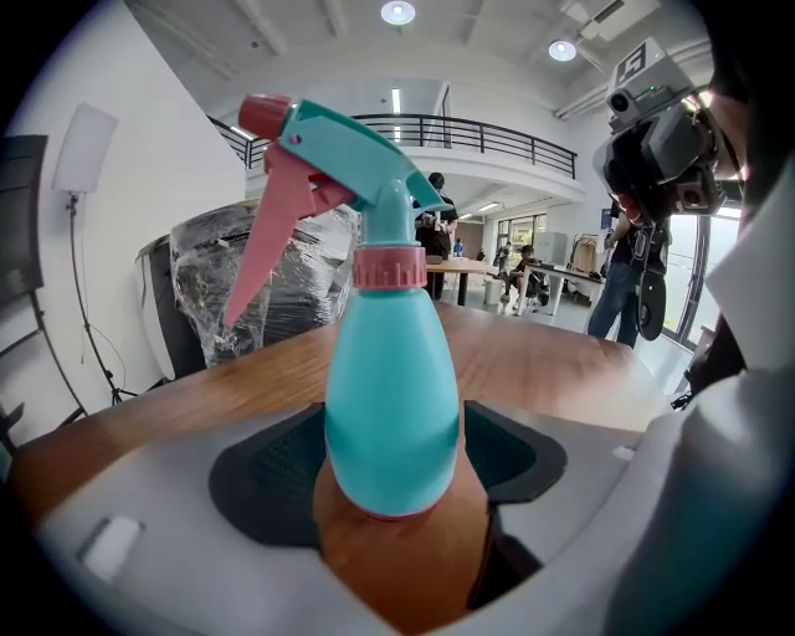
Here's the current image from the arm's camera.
Not the length, the width: how wide is the pink collar at column 389, row 267? 1.6 cm
How long is the pink collar at column 389, row 267 physically? 2.9 cm
Could you estimate how far the pink collar at column 389, row 267 is from the camera? 6.6 cm
